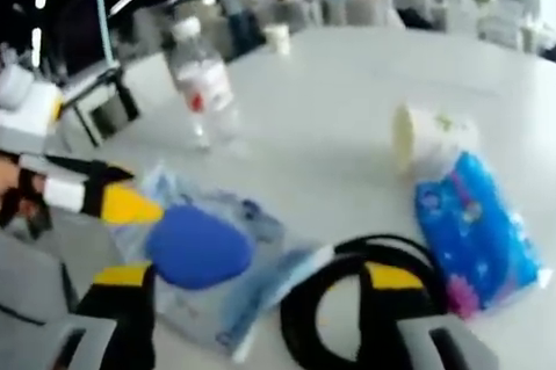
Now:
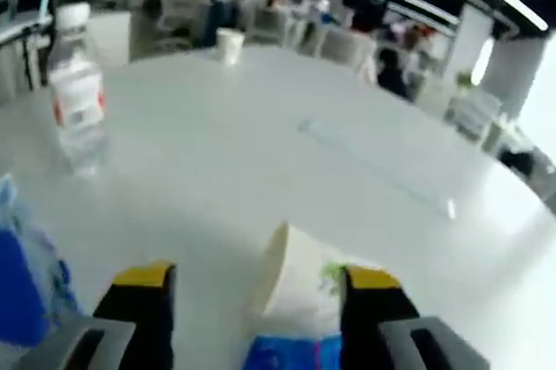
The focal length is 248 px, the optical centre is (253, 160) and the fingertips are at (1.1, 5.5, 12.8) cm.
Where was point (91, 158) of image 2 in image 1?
[229, 134]
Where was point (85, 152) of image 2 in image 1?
[224, 131]
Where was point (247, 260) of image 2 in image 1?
[383, 158]
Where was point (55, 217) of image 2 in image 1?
[222, 179]
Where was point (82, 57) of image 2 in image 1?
[208, 54]
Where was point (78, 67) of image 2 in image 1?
[207, 60]
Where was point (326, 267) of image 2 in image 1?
[436, 119]
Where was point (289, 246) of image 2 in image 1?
[412, 115]
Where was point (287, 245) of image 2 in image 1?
[410, 115]
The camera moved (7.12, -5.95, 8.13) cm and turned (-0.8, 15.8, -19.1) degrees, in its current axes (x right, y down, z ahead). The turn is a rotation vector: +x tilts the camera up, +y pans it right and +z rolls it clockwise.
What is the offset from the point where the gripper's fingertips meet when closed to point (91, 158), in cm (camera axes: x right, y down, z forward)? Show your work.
In image 1: (229, 134)
Lens distortion: too large to triangulate
Depth: about 22.4 cm
Right of the camera: about -17.4 cm
Down from the camera: about -0.2 cm
From the fingertips = (right, down, depth) - fingertips = (-17.4, -0.2, 22.4) - (1.1, 5.5, 12.8) = (-18.5, -5.7, 9.6) cm
Is that point where the fingertips would close? no
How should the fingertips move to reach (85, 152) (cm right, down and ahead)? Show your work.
In image 1: (224, 131)
Lens distortion: too large to triangulate
Depth: about 21.3 cm
Right of the camera: about -17.3 cm
Down from the camera: about -0.8 cm
From the fingertips = (right, down, depth) - fingertips = (-17.3, -0.8, 21.3) - (1.1, 5.5, 12.8) = (-18.4, -6.3, 8.5) cm
Is that point where the fingertips would close? no
